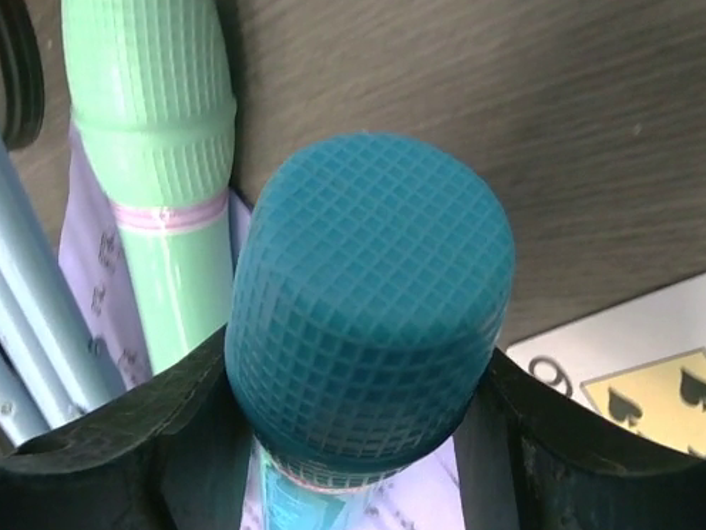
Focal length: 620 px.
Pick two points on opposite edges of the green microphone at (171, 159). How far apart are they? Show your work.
Real size ~ 3.9 cm
Endpoints: (96, 174), (233, 148)
Apparent size = sqrt((233 - 96)**2 + (174 - 148)**2) = 139 px
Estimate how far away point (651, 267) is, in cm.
13.5
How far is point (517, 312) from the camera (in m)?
0.161
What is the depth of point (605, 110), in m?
0.127
